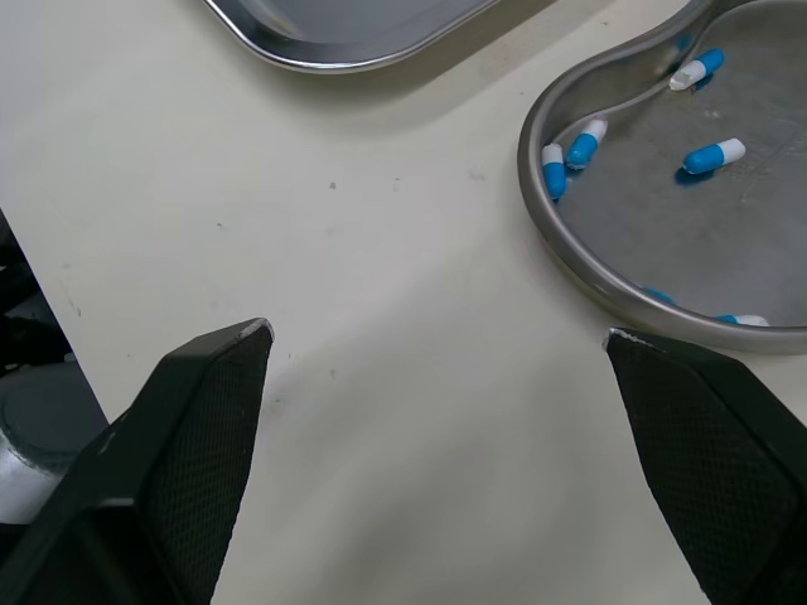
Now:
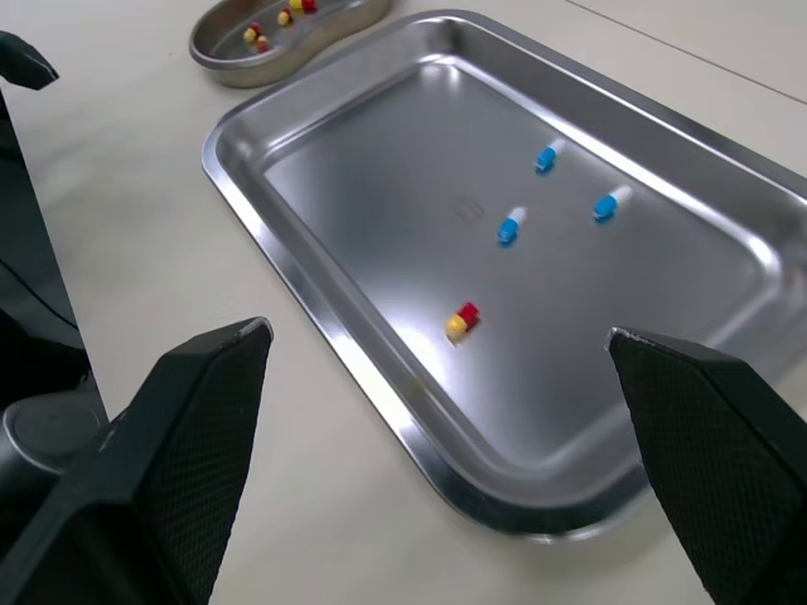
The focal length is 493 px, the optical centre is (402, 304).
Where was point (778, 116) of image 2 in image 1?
out of view
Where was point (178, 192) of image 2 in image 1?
out of view
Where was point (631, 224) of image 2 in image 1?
out of view
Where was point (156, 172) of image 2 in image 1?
out of view
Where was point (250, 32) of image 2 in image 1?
out of view
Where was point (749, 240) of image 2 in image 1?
out of view
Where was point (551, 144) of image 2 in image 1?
out of view
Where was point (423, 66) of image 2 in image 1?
out of view
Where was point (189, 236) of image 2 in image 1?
out of view
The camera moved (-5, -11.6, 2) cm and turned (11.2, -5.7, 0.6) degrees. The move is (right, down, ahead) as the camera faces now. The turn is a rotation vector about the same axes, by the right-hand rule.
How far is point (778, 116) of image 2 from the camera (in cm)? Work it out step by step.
Same point in image 1: out of view, so can't triangulate
Depth by eye ≈ 27.0 cm
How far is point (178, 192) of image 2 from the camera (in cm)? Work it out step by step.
Same point in image 1: out of view, so can't triangulate
Depth by eye ≈ 32.4 cm
